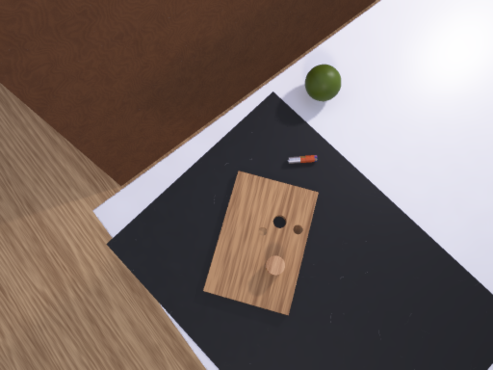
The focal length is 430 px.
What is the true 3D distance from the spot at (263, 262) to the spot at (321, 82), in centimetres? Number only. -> 28.1
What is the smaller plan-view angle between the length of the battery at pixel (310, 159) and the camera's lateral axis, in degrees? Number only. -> 5
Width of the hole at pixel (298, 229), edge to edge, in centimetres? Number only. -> 1.4
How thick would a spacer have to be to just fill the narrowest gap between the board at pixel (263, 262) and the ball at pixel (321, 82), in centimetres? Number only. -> 14.1
